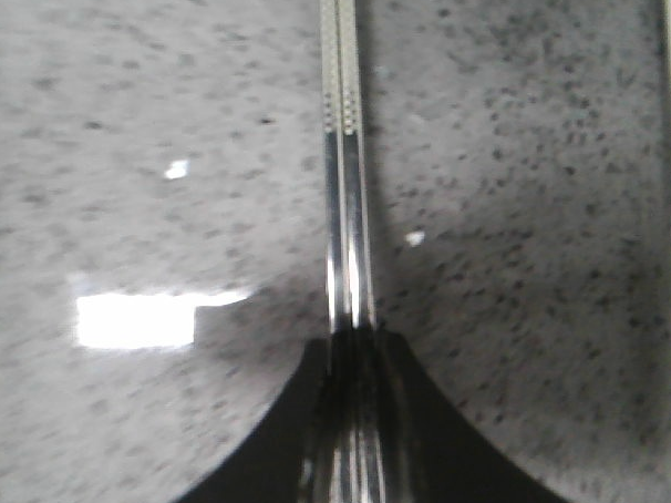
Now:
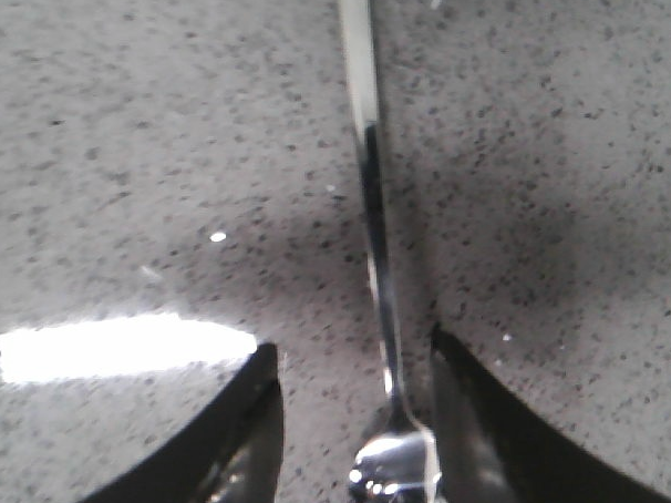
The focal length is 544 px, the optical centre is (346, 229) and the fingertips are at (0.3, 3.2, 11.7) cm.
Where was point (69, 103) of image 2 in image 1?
[282, 98]
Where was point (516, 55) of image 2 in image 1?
out of view
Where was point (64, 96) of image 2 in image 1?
[278, 89]
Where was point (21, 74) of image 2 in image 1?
[225, 57]
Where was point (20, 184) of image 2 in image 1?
[220, 195]
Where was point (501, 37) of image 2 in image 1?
out of view
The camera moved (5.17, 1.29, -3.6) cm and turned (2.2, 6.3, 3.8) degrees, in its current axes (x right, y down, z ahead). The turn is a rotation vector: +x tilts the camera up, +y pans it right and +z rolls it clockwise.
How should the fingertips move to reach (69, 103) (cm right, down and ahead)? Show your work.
Same point in image 1: (282, 98)
Lens distortion: small
Corrected for the turn = (282, 98) rotated by (-2.2, -6.3, -3.8) degrees = (213, 124)
Disparity in x = 213 - 69 = 144 px
Pixels from centre = 213 - 346 = -133 px
Depth = (focal length * move right - pixels from centre * move ahead) / disparity = (544 * 5.17 - (-133) * (-3.6)) / 144 = (2812.48 - 478.8) / 144 = 2333.68 / 144 = 16.2 cm
Right of the camera = (x - centre x) * depth / focal length = (69 - 346) * 16.2 / 544 = -8.2 cm
Down from the camera = (y - centre y) * depth / focal length = (103 - 229) * 16.2 / 544 = -3.8 cm
From the fingertips = (right, down, depth) - fingertips = (-8.2, -3.8, 16.2) - (0.3, 3.2, 11.7) = (-8.5, -7.0, 4.5) cm
Would closing now pinch that exact spot? no
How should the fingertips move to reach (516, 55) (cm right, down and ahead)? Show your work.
Same point in image 1: out of view, so can't triangulate
Estimated depth ≈ 16.9 cm
Right of the camera = (x - centre x) * depth / focal length = (516 - 346) * 16.9 / 544 = 5.3 cm
Down from the camera = (y - centre y) * depth / focal length = (55 - 229) * 16.9 / 544 = -5.4 cm
From the fingertips = (right, down, depth) - fingertips = (5.3, -5.4, 16.9) - (0.3, 3.2, 11.7) = (5.0, -8.6, 5.2) cm
Would closing now pinch that exact spot? no
